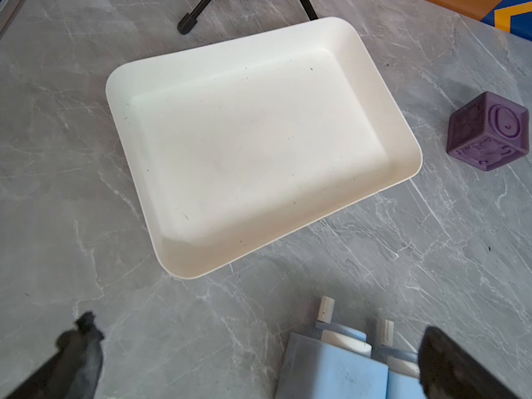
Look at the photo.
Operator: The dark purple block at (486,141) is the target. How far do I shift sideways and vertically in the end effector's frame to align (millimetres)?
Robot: 241 mm to the right and 55 mm down
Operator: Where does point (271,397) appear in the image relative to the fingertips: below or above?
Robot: Below
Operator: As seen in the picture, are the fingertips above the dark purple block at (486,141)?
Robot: No
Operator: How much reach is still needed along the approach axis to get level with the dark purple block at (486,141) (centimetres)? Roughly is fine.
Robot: About 26 cm
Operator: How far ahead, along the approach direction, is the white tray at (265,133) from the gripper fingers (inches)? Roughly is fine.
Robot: About 10 in
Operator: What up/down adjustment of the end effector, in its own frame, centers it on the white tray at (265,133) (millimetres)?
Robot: 45 mm down
